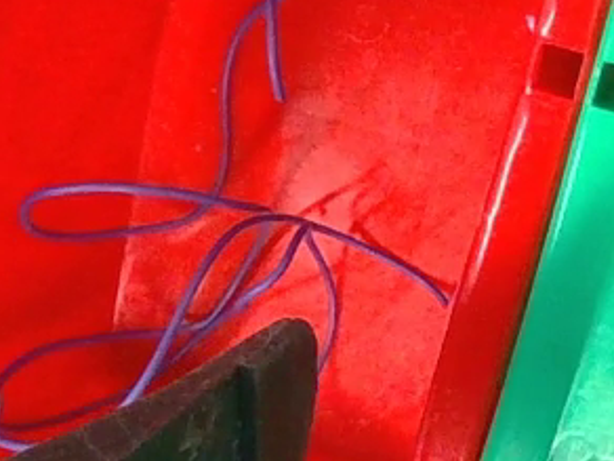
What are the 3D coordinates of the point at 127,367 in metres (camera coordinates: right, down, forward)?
(-0.045, 0.036, 0.260)

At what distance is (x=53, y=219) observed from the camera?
223 mm

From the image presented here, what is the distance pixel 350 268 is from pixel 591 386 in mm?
68

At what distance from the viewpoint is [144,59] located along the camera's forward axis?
0.770 ft

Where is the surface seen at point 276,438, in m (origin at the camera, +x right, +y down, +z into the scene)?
(-0.004, 0.029, 0.132)

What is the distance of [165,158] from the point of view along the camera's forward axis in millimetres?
245

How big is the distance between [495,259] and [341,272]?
0.096 meters

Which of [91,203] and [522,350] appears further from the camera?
[91,203]

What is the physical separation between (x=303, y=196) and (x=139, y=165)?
1.69 inches

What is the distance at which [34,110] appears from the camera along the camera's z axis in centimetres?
20.6

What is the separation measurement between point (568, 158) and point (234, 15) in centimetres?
11.9

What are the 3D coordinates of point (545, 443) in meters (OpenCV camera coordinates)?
(0.039, 0.035, 0.145)

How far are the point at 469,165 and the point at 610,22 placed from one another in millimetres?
92

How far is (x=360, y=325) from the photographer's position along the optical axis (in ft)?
0.776

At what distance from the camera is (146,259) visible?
0.254 metres

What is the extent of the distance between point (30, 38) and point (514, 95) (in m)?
0.101

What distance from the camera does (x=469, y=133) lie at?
0.215 meters

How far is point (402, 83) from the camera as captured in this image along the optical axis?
0.219m

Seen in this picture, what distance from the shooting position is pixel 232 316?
24.9 centimetres
